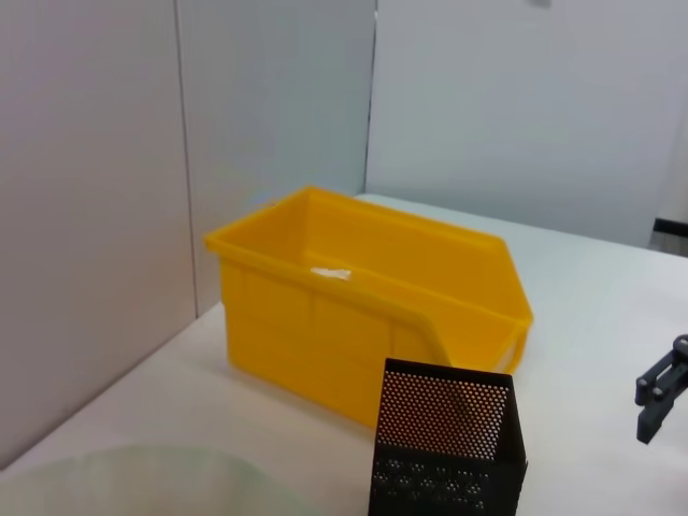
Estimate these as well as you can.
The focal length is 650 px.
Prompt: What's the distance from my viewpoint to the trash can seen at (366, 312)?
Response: around 434 millimetres

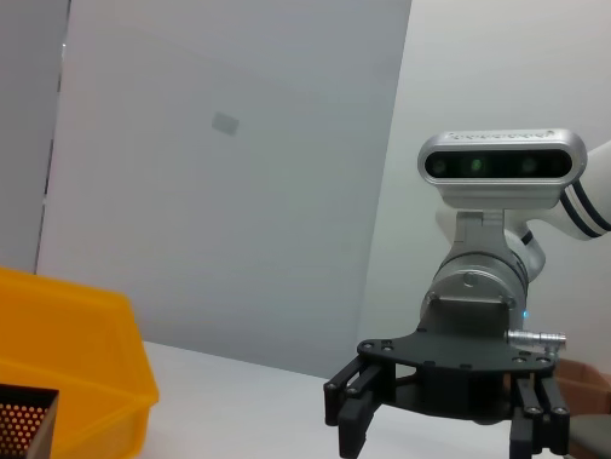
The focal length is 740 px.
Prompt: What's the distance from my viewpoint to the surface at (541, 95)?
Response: around 2661 millimetres

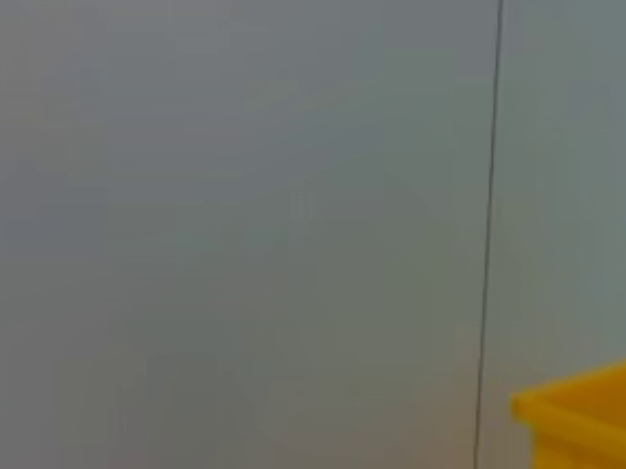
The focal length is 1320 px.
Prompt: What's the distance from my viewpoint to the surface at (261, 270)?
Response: around 514 millimetres

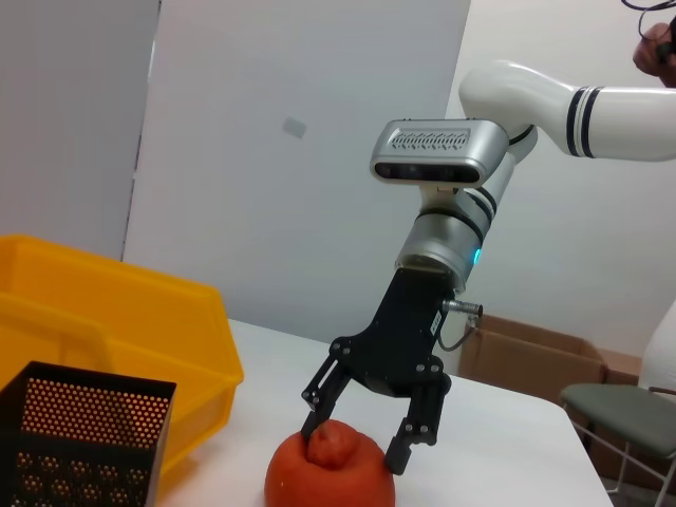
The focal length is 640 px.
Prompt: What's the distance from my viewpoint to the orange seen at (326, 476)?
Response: around 397 millimetres

